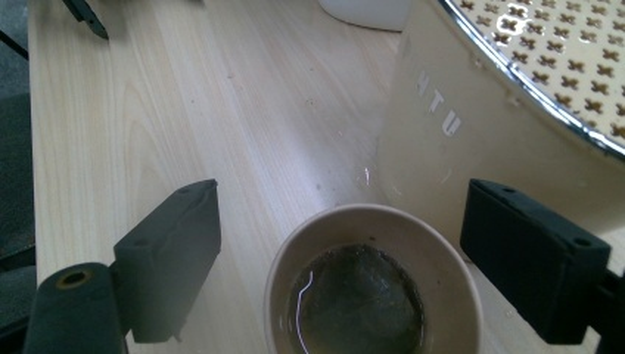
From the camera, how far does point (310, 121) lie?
0.24 metres

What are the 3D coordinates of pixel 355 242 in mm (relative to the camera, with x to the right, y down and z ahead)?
(21, 31, 151)

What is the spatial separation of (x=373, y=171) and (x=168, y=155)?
145mm

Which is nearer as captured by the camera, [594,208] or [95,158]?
[594,208]

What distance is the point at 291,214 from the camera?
0.21 m

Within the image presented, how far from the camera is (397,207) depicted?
0.683 ft

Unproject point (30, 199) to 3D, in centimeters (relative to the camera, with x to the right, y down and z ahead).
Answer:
(-27.0, 2.2, 30.5)

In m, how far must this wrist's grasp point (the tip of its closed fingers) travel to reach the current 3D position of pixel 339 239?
0.04

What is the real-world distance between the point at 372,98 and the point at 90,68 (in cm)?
23.4

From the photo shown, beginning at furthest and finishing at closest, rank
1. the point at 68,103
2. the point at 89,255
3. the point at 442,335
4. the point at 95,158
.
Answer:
the point at 68,103
the point at 95,158
the point at 89,255
the point at 442,335

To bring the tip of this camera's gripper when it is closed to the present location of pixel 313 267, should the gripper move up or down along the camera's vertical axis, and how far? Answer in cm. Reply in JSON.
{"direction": "down", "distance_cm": 3.7}

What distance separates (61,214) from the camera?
8.00 inches

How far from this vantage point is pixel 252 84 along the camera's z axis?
0.851 feet

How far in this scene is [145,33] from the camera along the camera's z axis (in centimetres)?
28.6

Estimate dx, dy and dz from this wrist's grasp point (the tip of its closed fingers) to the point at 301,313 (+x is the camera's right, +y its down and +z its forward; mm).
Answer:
(-14, 57, 36)

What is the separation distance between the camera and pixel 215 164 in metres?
0.22

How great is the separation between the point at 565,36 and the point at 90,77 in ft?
1.04

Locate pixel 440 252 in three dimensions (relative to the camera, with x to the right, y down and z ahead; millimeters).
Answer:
(48, 29, 121)

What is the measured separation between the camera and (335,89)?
0.852 ft

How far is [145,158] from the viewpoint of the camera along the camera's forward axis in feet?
0.74

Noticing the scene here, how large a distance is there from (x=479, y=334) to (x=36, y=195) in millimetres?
261

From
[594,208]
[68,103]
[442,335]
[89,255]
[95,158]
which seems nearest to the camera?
[594,208]

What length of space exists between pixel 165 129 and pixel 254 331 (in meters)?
0.15

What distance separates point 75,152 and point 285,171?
5.87 inches

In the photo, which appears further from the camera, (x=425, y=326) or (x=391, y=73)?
(x=391, y=73)

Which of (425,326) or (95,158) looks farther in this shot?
(95,158)

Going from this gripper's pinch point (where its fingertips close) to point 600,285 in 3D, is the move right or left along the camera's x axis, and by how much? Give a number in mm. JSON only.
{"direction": "right", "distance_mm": 46}
